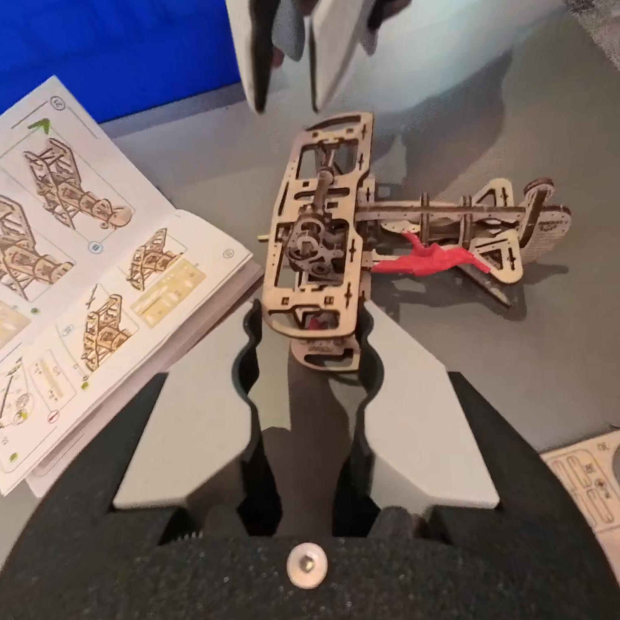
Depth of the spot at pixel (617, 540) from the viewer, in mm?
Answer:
110 mm
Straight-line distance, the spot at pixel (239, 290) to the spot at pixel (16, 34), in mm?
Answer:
247 mm
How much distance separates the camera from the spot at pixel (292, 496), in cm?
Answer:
13.9 cm
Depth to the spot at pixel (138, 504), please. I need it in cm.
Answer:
5.9 cm
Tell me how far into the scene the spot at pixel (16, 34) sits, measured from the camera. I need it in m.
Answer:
0.248 m
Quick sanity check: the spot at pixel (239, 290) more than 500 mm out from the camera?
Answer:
No
